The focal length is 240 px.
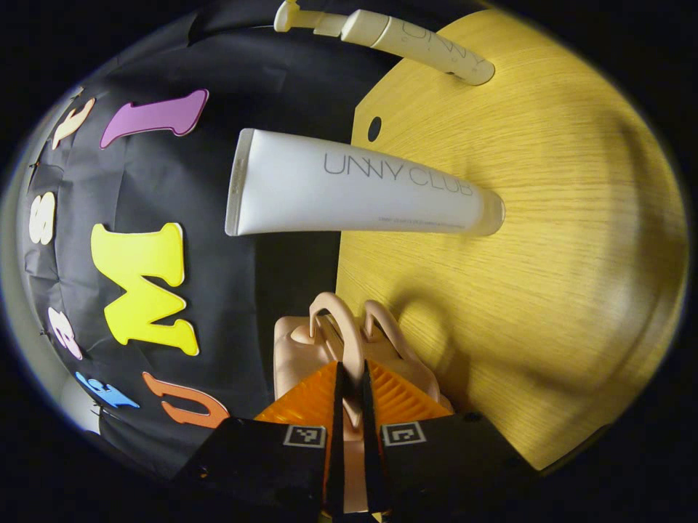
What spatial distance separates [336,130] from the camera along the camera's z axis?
456 mm

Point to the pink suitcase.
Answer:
(297,349)

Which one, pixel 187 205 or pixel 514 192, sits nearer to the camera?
pixel 514 192

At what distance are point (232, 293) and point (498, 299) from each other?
459mm

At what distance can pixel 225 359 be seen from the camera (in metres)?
0.454

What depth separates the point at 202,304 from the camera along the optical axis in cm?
42.1

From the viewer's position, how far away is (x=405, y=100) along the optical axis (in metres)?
0.268

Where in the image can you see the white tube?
(355, 192)

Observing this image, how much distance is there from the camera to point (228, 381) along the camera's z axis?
1.526 ft

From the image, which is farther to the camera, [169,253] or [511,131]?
[169,253]

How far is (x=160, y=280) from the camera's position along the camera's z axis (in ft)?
1.257

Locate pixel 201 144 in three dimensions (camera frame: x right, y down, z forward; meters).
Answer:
(-0.316, -0.285, 0.361)

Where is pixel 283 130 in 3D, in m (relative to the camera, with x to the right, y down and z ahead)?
(-0.142, -0.323, 0.417)

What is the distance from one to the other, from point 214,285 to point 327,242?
0.263 m

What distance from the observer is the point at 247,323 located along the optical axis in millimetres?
456

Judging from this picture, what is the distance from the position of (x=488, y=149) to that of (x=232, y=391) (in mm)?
738

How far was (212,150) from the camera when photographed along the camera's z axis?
1.227ft

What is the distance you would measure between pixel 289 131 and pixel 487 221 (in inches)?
18.18
